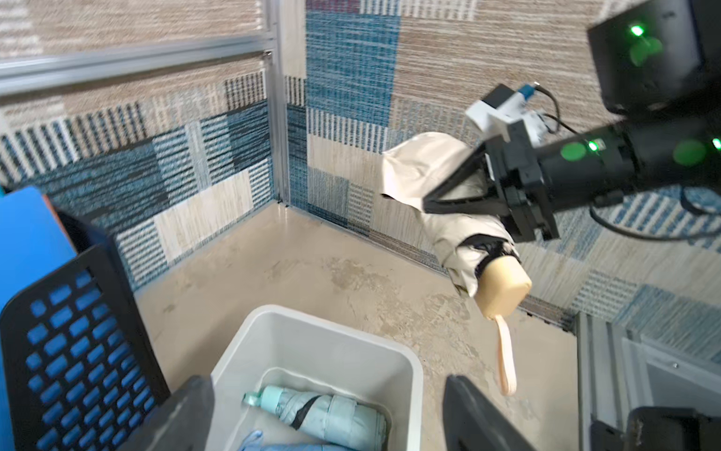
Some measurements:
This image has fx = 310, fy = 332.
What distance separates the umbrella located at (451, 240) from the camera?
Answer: 0.28 m
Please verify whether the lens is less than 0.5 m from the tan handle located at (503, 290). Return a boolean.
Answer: true
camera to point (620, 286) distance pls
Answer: 0.60 m
